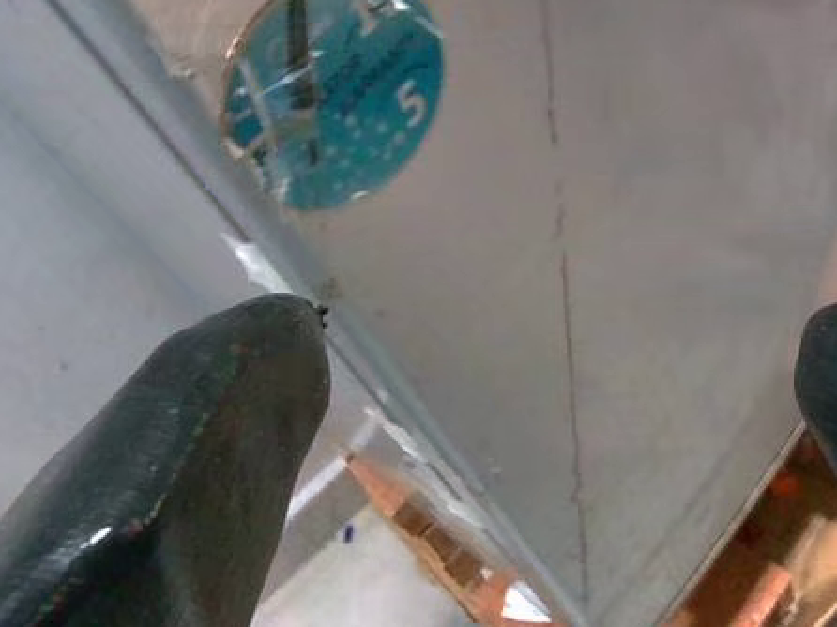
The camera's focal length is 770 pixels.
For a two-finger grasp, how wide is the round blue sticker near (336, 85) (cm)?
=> approximately 7.2 cm
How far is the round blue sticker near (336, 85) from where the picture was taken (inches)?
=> approximately 8.8 in
